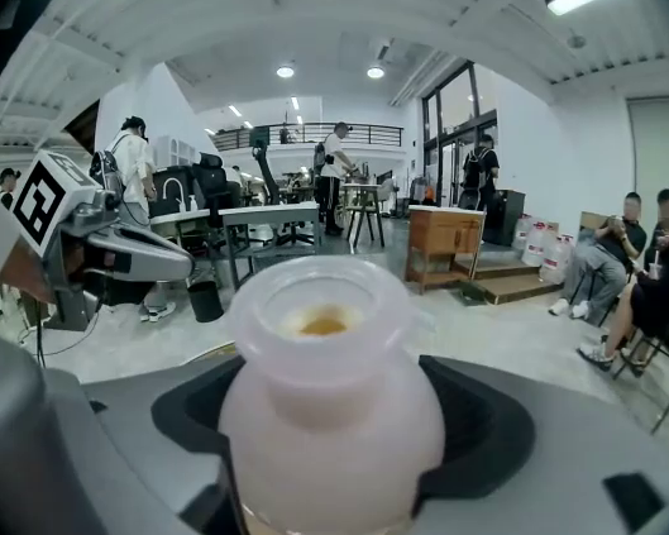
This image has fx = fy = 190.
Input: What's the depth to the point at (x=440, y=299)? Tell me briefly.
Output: I'd say 151 cm.
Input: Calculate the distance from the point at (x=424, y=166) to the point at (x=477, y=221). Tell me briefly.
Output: I'd say 578 cm.
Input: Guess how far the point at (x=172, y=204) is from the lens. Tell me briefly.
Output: 143 cm.
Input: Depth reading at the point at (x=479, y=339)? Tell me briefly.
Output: I'd say 99 cm.
